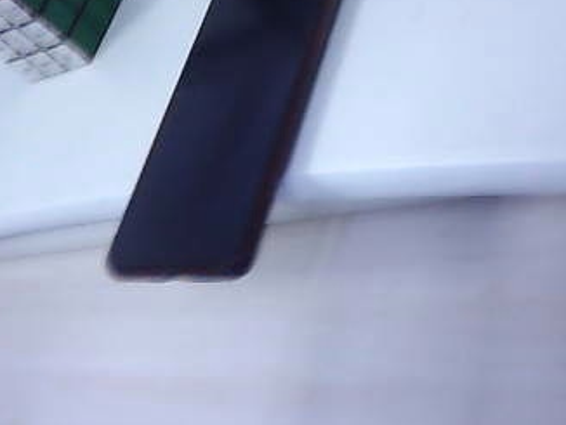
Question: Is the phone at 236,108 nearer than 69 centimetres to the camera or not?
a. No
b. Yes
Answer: b. Yes

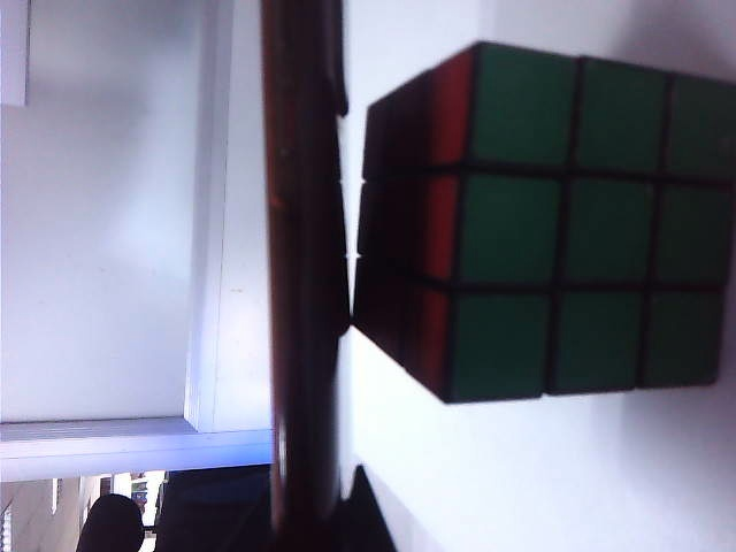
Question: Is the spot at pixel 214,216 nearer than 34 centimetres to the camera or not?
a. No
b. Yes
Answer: a. No

